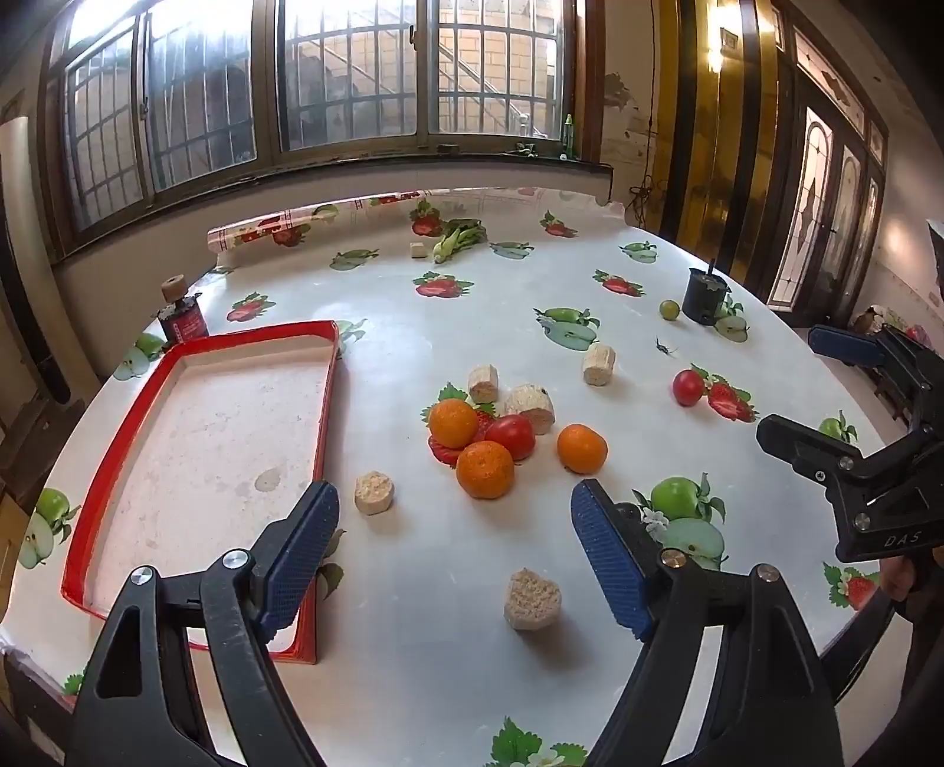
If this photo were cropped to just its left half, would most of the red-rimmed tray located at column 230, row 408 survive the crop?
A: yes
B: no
A
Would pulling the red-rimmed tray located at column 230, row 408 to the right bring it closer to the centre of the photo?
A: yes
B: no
A
